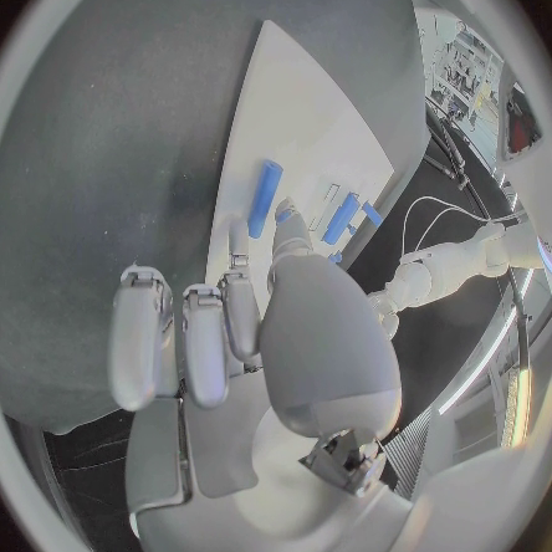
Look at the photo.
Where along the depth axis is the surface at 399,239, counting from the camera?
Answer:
~638 millimeters
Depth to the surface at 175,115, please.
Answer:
~58 millimeters
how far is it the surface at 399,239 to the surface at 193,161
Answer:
~827 millimeters
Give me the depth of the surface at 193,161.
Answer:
~81 millimeters
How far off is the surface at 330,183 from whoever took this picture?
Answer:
~176 millimeters
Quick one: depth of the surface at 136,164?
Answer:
~59 millimeters
